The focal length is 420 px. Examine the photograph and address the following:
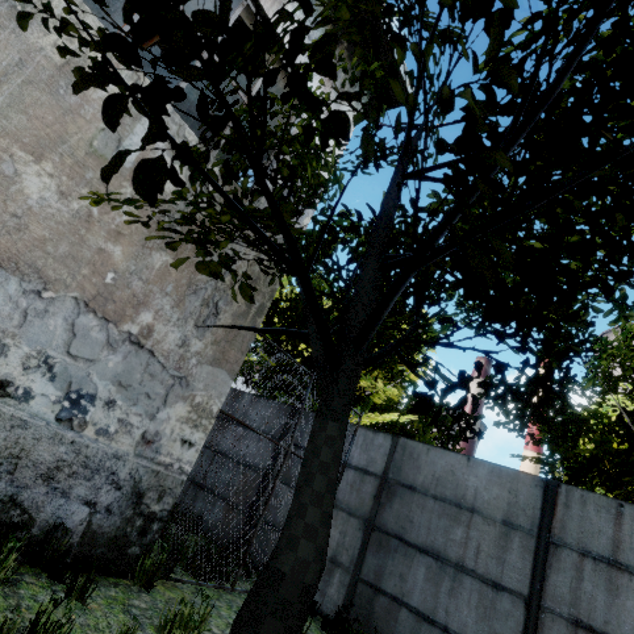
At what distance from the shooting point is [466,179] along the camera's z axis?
204cm

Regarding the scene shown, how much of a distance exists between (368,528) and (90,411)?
6.33 metres

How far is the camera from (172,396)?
5671 mm

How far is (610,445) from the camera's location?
10.9m

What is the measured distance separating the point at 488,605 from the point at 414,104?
8060 mm

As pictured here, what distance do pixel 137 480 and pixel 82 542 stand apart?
86 cm

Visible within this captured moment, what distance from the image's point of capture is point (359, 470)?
963 centimetres

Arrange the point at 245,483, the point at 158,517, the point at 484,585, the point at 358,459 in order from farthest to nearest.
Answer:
the point at 245,483
the point at 358,459
the point at 484,585
the point at 158,517

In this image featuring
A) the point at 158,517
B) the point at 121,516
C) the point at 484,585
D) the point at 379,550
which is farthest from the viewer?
the point at 379,550

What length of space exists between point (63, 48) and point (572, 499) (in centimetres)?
909

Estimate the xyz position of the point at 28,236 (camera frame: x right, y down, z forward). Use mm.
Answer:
(-3002, -842, 4039)

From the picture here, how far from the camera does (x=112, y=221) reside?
4741 millimetres

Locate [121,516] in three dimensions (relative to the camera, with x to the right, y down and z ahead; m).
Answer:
(-2.49, 2.49, 5.22)

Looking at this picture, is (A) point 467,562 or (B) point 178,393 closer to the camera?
(B) point 178,393

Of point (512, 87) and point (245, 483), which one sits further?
point (245, 483)

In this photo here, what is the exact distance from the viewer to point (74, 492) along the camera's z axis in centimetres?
470

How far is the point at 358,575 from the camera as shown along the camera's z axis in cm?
851

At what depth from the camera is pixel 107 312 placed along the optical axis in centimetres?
480

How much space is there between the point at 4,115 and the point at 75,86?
2.61 meters

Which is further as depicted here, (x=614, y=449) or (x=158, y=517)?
(x=614, y=449)

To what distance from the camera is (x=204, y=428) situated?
617cm

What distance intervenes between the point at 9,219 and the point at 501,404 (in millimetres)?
5289

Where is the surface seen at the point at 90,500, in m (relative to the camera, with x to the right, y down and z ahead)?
(-2.71, 2.16, 4.86)
